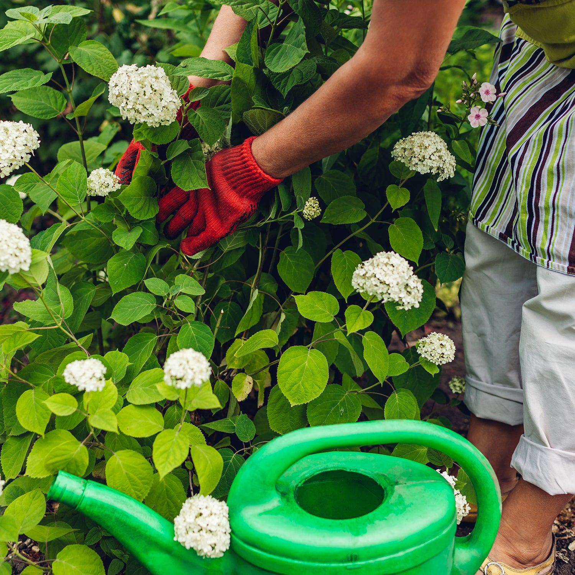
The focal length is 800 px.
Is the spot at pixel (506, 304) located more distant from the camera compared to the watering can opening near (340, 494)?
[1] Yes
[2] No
1
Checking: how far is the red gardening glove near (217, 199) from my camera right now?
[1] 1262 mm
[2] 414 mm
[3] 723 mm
1
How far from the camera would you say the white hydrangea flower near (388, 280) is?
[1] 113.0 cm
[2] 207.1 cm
1
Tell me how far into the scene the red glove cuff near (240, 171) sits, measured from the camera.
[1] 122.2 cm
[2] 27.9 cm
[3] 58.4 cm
1
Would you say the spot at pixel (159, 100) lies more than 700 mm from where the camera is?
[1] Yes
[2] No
1
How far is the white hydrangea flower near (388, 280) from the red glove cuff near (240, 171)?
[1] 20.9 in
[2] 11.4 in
2
